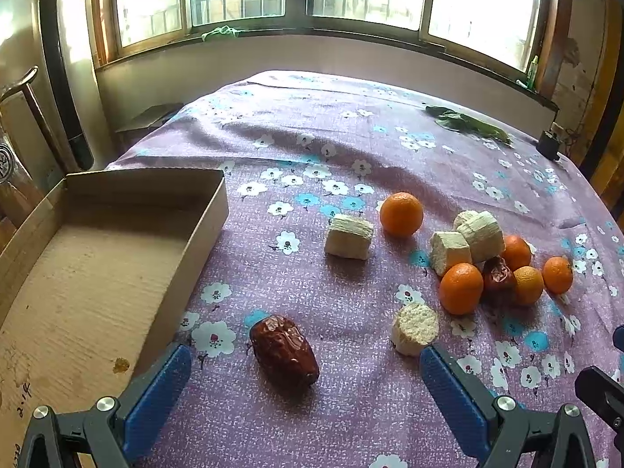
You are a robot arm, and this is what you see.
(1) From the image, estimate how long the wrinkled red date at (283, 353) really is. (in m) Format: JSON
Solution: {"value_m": 0.04}
